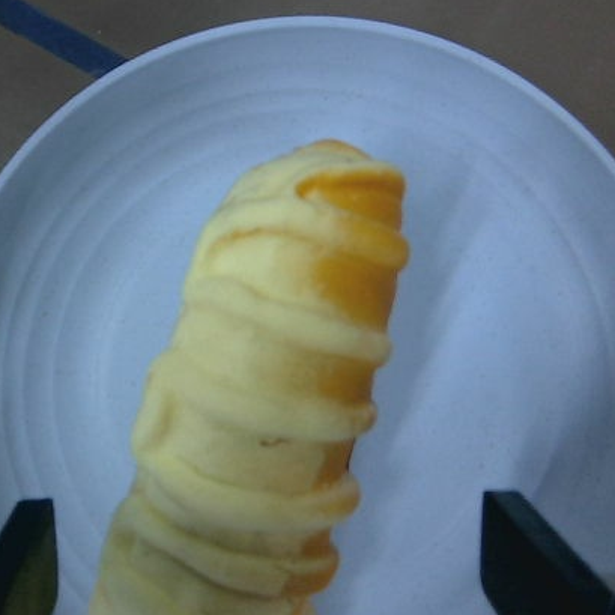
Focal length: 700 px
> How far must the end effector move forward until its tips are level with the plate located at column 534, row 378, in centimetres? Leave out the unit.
3.7
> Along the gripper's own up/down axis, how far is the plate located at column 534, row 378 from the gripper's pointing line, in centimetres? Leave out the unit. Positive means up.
+2.1
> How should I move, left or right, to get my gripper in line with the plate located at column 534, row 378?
right
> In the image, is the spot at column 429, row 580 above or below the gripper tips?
below
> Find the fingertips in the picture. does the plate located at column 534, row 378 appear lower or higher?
higher
